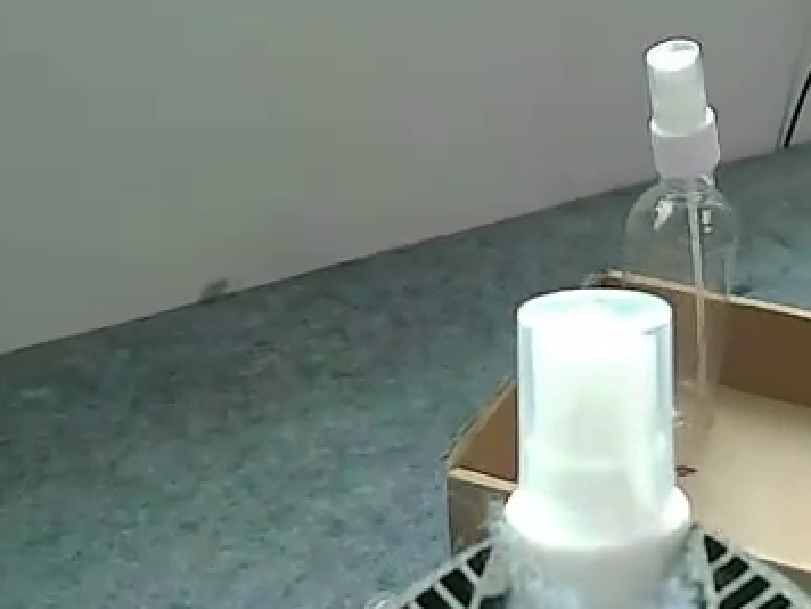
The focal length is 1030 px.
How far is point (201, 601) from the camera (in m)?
0.33
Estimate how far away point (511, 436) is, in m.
0.37
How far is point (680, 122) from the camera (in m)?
0.35
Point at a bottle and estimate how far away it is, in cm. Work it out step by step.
Location: (682, 233)
Opposite edges: (622, 248), (733, 262)
Apparent size = √((733 − 622)² + (262 − 248)²) = 112 px
Real size ≈ 4.2 cm
Distance from the camera = focal length × real size ÷ apparent size = 1030 × 4.2 ÷ 112 = 38.6 cm
